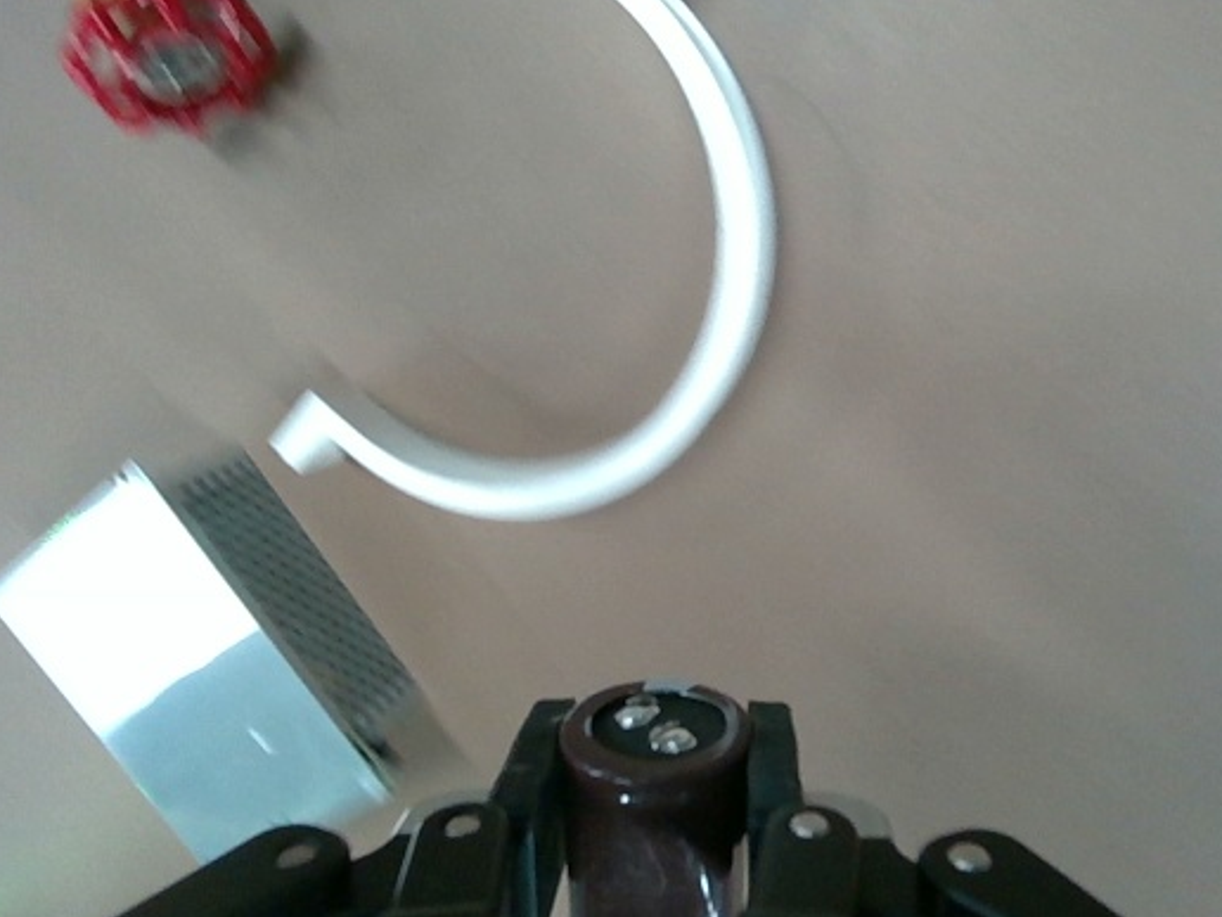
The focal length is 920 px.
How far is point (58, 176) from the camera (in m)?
0.30
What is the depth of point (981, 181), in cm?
23.5
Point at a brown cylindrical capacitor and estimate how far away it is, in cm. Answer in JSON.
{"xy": [652, 749], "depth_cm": 13.8}
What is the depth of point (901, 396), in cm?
25.7
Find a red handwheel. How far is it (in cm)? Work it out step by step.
Location: (169, 48)
Opposite edges: (88, 92), (251, 11)
Size in the image = √((251 - 88)² + (92 - 11)²) = 182 px
Actual size ≈ 4.8 cm
Distance = focal length × actual size / size in the image = 920 × 4.8 / 182 = 24.3 cm
